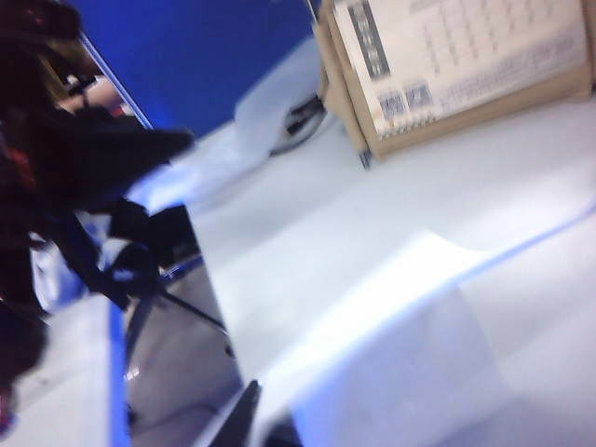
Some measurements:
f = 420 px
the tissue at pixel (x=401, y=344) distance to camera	243 millimetres.
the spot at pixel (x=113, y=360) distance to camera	340 millimetres.
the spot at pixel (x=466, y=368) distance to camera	220 millimetres.
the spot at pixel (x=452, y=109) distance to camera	341 millimetres.
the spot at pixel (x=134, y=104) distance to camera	507 millimetres.
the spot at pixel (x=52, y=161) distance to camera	234 millimetres.
